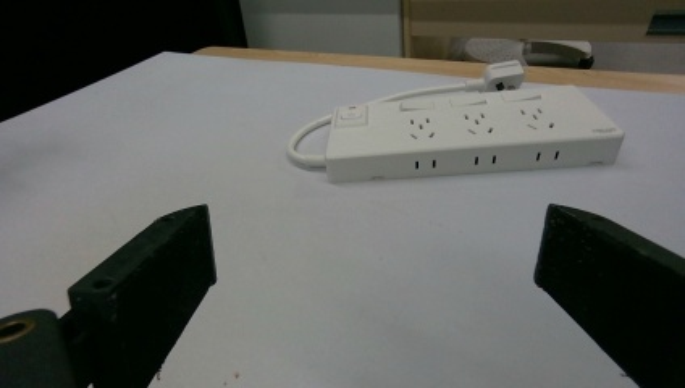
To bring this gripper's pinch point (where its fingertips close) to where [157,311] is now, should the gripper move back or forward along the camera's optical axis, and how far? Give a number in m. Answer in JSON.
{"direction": "back", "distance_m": 0.043}

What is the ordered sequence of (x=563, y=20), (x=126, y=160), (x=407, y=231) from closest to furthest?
(x=407, y=231), (x=126, y=160), (x=563, y=20)

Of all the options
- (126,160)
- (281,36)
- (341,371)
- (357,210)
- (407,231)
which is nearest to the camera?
(341,371)

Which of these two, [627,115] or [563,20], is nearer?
[627,115]

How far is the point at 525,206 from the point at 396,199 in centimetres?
8.6

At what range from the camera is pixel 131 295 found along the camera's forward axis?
62 mm

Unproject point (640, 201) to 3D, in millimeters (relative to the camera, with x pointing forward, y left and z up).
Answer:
(223, -192, -5)

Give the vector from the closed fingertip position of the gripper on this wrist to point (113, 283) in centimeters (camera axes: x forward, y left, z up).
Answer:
(-5.2, 4.8, -0.9)

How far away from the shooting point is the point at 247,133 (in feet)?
1.219

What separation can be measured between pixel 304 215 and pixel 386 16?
143.8 centimetres

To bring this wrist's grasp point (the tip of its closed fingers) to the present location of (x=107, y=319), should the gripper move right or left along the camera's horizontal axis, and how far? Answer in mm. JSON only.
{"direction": "left", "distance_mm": 48}

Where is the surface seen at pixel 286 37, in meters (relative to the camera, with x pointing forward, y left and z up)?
(1.730, 0.272, 0.769)

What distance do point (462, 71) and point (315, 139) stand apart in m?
0.251

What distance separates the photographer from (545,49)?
1823mm

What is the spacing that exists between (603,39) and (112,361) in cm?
156.9

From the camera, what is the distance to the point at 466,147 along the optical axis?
25.7cm

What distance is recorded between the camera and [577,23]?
120.1 centimetres

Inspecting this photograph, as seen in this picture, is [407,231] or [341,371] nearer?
[341,371]

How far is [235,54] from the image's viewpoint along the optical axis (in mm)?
667

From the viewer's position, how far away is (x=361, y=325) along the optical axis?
185 millimetres

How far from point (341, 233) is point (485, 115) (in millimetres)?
154

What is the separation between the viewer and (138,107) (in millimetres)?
475

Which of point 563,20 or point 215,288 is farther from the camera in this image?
point 563,20

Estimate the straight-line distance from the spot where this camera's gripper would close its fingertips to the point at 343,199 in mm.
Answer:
154

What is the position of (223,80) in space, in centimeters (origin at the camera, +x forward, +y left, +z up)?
(50.8, 17.1, 16.5)

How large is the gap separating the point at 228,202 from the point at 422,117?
0.175 meters

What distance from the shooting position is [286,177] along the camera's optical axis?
299 millimetres
